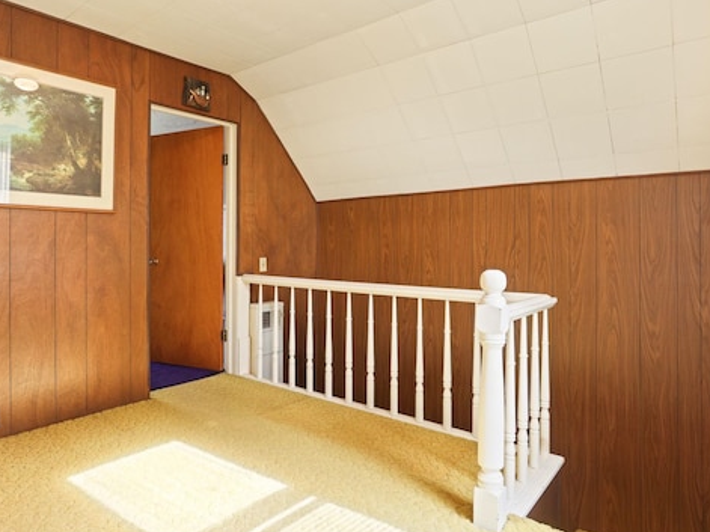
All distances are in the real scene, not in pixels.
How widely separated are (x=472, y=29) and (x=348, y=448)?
216 centimetres

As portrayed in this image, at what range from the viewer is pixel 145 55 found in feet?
9.29

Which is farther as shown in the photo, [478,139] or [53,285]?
[478,139]

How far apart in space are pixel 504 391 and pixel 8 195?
2431 millimetres

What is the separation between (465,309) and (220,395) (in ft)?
5.65

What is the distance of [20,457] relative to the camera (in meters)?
2.08

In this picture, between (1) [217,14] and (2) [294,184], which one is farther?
(2) [294,184]

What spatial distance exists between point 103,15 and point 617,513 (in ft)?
13.0

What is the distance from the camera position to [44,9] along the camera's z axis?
7.59ft

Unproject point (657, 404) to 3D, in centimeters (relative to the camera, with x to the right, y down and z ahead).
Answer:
(167, 76, 288)

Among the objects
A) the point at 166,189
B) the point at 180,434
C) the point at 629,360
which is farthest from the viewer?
the point at 166,189

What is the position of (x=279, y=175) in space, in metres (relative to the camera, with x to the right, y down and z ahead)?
(-0.61, -0.72, 3.80)

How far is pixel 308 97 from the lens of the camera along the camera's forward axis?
3.35m

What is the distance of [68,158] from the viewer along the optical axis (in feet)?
8.10

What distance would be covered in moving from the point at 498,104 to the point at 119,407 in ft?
9.14

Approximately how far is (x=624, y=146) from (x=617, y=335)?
1.08 m

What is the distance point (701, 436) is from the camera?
2.76m

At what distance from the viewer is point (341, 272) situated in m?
4.11

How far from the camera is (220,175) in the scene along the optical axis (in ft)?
11.3

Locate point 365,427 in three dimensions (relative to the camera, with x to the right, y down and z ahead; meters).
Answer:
(0.05, 0.83, 2.56)

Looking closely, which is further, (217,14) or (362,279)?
(362,279)

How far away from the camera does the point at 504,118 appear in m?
2.87

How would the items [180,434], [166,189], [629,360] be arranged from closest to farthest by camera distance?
[180,434]
[629,360]
[166,189]
